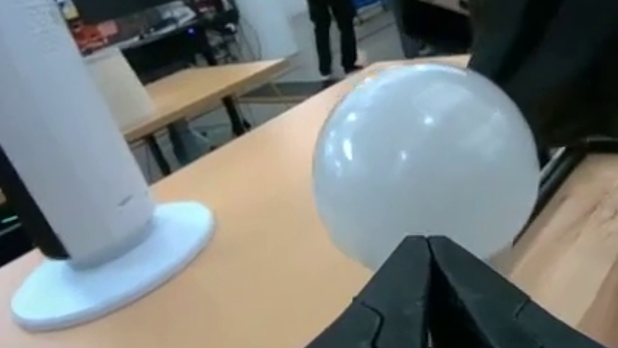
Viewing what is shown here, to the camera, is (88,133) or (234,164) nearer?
(88,133)

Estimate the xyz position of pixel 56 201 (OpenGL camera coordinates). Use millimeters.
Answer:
(-324, -36, -701)

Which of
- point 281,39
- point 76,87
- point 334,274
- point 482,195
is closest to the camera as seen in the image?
point 482,195

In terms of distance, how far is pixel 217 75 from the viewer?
6.322 feet

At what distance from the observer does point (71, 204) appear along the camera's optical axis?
70.8 cm

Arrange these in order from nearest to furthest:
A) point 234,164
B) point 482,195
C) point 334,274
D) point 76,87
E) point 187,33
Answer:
point 482,195 < point 334,274 < point 76,87 < point 234,164 < point 187,33

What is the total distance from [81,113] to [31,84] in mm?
66

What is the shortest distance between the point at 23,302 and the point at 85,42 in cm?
206.7

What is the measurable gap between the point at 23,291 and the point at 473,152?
799mm

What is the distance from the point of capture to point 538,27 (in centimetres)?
17.0

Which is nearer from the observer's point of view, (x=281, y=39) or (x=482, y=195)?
(x=482, y=195)

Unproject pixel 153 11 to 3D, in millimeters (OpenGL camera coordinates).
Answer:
(-739, 786, -2538)

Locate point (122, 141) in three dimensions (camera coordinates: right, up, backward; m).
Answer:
(-0.266, 0.047, -0.770)

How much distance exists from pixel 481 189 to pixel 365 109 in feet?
0.13

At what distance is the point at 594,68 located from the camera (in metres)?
0.15

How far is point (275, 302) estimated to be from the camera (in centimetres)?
57.3

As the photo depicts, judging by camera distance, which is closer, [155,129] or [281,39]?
[155,129]

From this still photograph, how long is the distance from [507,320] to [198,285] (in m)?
0.64

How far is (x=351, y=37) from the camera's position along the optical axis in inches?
213.50

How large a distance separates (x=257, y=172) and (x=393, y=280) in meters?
0.89

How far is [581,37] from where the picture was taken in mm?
157

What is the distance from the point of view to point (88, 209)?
0.72 meters

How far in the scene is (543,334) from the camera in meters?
0.06
